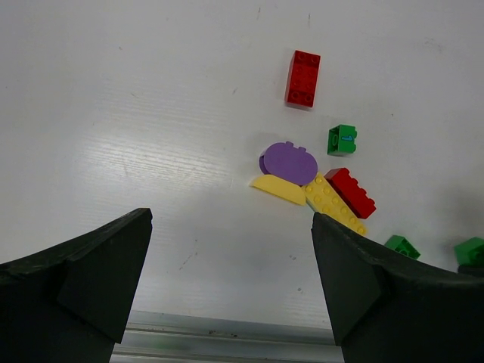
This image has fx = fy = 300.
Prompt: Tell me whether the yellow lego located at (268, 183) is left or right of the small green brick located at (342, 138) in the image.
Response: left

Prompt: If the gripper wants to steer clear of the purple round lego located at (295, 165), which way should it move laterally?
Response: left

